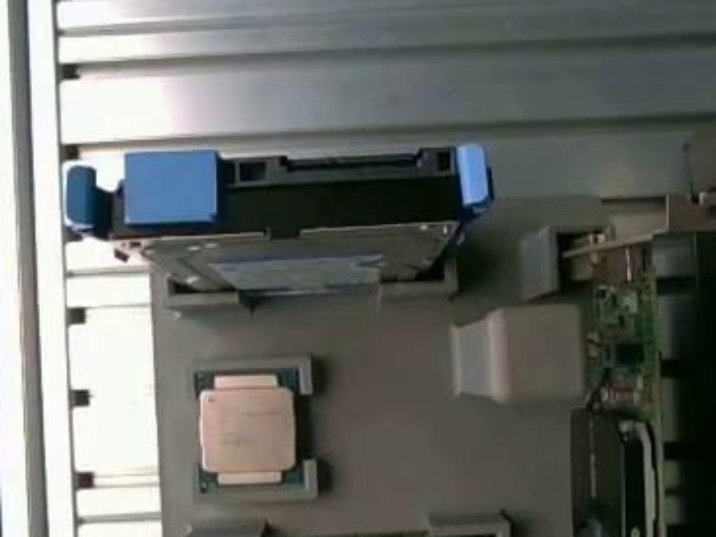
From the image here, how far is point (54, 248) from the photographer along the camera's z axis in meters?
0.38

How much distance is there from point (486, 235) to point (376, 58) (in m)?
0.10

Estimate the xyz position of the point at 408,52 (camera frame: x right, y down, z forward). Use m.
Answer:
(0.025, -0.106, 0.393)

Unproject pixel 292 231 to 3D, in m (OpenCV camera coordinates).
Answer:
(-0.018, -0.010, 0.220)

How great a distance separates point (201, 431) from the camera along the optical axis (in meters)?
0.34

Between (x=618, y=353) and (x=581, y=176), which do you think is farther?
(x=581, y=176)

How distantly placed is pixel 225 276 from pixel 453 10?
194 mm

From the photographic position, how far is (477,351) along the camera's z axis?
12.10 inches

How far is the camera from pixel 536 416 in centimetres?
35.7

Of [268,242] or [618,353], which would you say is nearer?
[268,242]

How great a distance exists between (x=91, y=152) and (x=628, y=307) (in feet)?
0.85

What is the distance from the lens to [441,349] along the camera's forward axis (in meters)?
0.36

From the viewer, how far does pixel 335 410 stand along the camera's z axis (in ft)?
1.17

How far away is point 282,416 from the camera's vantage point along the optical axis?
34.4cm

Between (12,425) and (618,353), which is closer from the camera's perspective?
(618,353)

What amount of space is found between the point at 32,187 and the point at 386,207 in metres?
0.23

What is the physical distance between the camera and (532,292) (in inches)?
13.96
